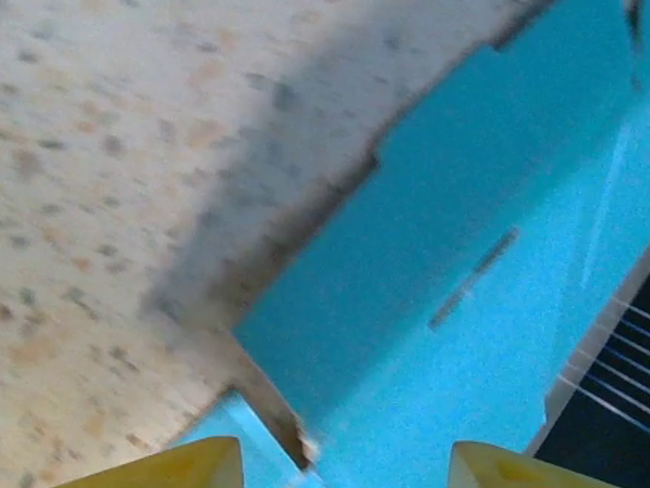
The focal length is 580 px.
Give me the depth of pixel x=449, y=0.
~0.11 meters
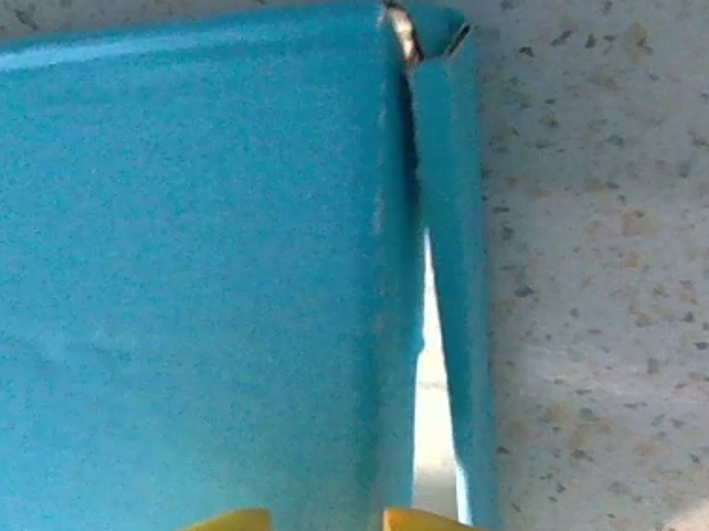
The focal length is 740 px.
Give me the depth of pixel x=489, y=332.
~0.14 meters
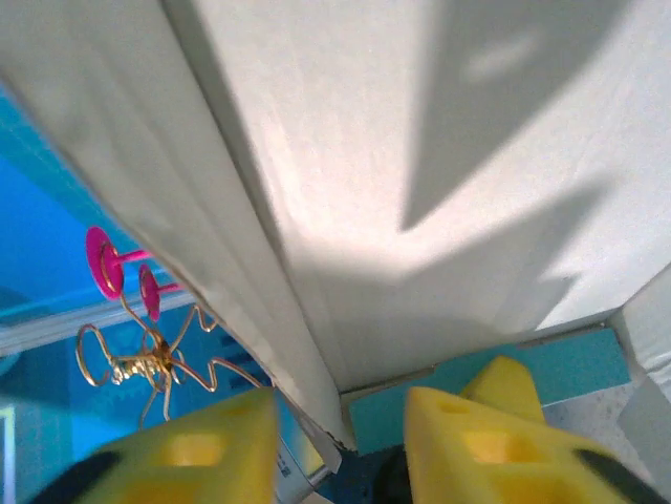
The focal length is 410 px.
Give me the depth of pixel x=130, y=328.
~0.83 meters
